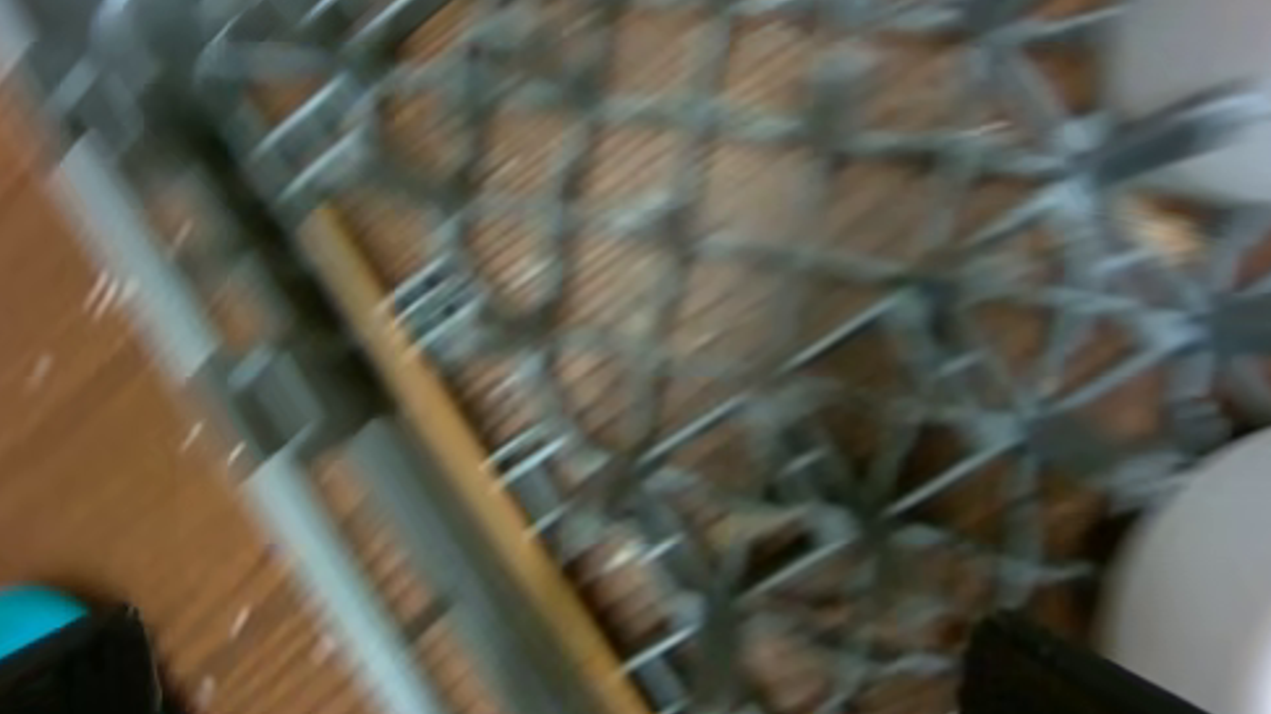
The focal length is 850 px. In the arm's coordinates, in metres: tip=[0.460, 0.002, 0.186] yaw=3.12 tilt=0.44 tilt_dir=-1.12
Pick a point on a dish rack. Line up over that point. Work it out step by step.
Dish rack: at (594, 187)
Where the gripper would land: (676, 430)
Gap right in the image ≈ -0.028 m
Gap up in the image ≈ 0.079 m
Image right, in the arm's axes = (cos(yaw), sin(yaw)) = (cos(3.12), sin(3.12)) = (-1.000, 0.022)
Image up, in the arm's axes = (-sin(yaw), cos(yaw)) = (-0.022, -1.000)
Move = gap right × image right + gap up × image up = -0.028 × (-1.000, 0.022) + 0.079 × (-0.022, -1.000) = (0.026, -0.080) m
Target = tip + move = (0.460, 0.002) + (0.026, -0.080) = (0.486, -0.078) m
Distance to move = √(0.026² + (-0.080)²) = 0.084 m
Lined up before the move (within 0.02 m)? 0.084 ≥ 0.02, so no
